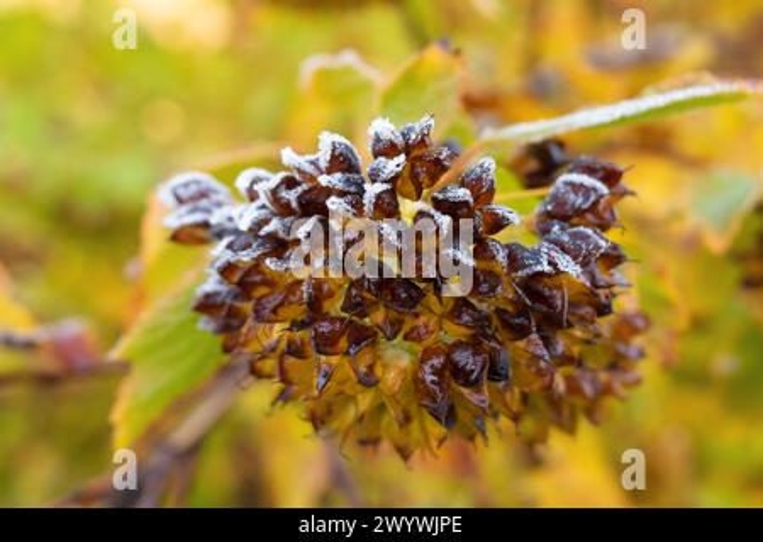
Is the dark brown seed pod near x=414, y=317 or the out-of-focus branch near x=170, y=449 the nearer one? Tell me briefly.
Going with the dark brown seed pod.
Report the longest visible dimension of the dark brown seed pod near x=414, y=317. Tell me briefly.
Roughly 42 millimetres at its longest.
